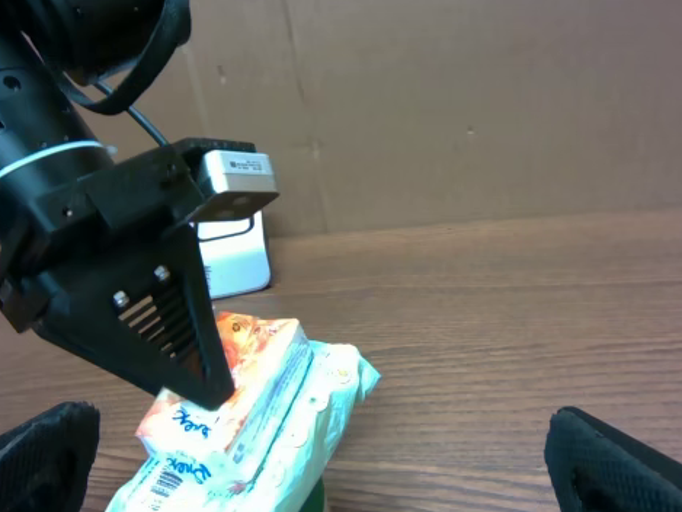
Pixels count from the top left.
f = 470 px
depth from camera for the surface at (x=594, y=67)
516 mm from the camera.
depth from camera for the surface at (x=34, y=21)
184 mm from the camera.
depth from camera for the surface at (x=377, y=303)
478 mm from the camera.
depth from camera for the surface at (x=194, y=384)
176 mm from the camera.
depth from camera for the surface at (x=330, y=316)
472 mm from the camera.
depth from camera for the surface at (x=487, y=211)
609 mm from the camera.
